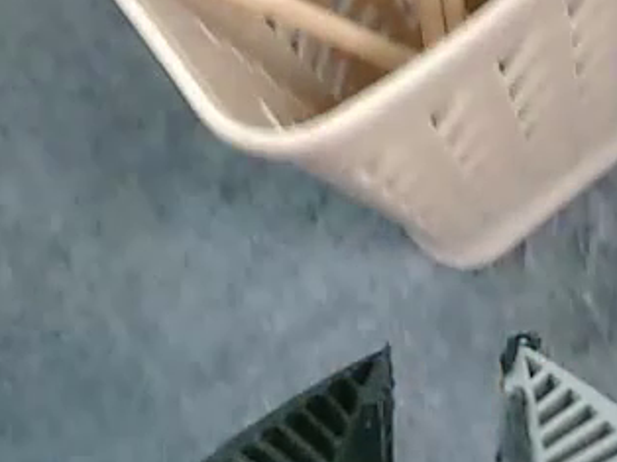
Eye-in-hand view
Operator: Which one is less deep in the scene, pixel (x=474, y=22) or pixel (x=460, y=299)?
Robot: Pixel (x=474, y=22).
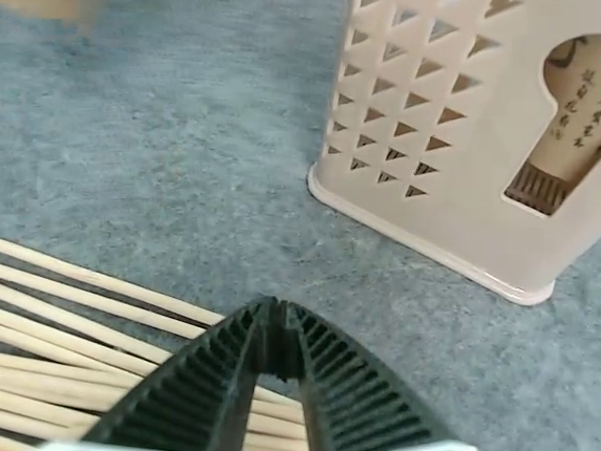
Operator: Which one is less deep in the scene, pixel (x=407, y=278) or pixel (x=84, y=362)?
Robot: Pixel (x=84, y=362).
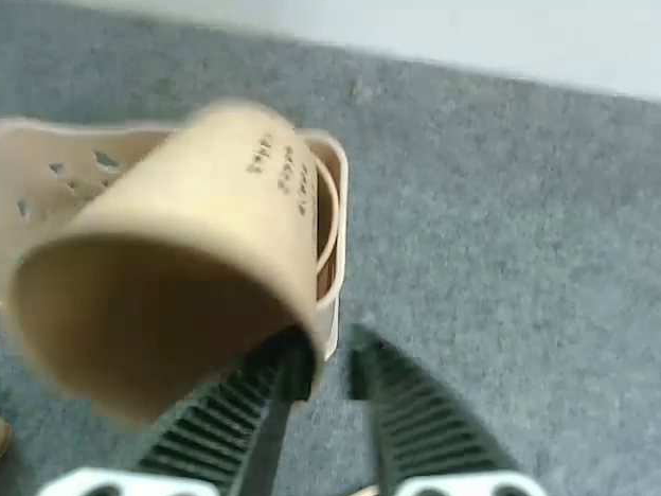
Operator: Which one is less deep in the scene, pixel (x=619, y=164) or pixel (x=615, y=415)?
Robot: Pixel (x=615, y=415).
